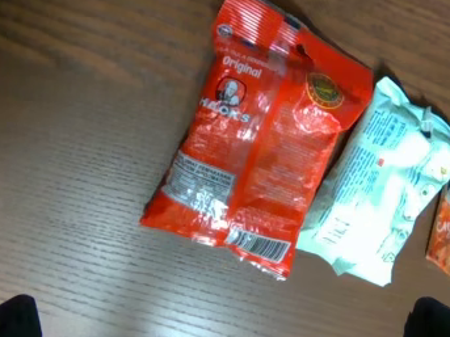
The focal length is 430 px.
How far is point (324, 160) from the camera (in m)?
0.272
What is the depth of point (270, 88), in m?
0.257
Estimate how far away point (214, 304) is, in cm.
32.4
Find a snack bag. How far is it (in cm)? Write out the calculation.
Location: (287, 89)
Edges: (220, 245), (305, 26)
Apparent span = sqrt((305 - 220)^2 + (245 - 26)^2) = 235 px
Real span: about 15.0 cm
Distance = focal length * real span / apparent span = 430 * 15.0 / 235 = 27.4 cm
